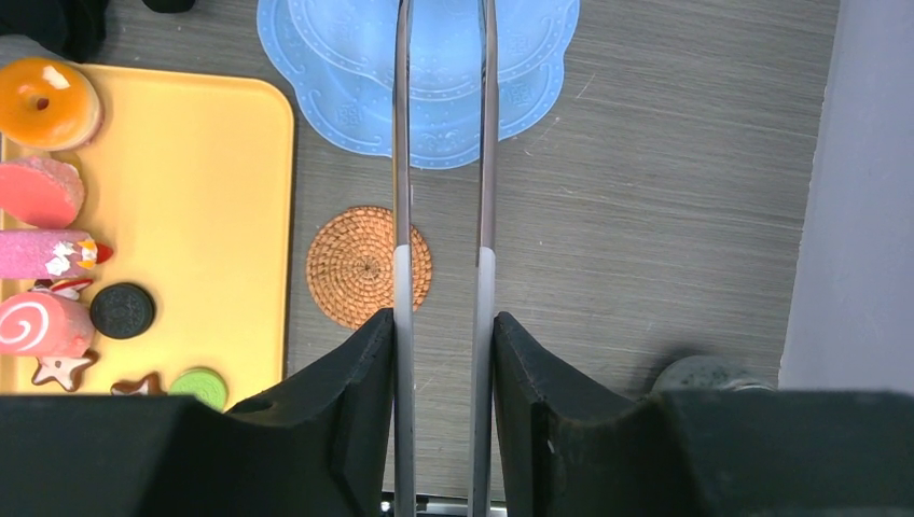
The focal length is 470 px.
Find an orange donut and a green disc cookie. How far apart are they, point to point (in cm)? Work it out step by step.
Orange donut: at (49, 97), depth ≈ 34.5 cm
Green disc cookie: at (198, 382), depth ≈ 38.3 cm
Gap across the image ≈ 24.1 cm
Depth gap = 38.3 − 34.5 = 3.8 cm
Straight-line distance = √(gap across the image² + depth gap²) = √(24.1² + 3.8²) = 24.4 cm
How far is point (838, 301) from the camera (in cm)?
41.9
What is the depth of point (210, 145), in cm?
38.6
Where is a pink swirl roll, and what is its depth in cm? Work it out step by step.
Location: (45, 323)
Edge pixels: (46, 356), (48, 293)
Span in the image = √((48 − 46)² + (356 − 293)²) = 63 px
True span ≈ 4.6 cm
Distance = focal length × true span / span in the image = 470 × 4.6 / 63 = 34.3 cm
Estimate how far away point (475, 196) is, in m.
0.419
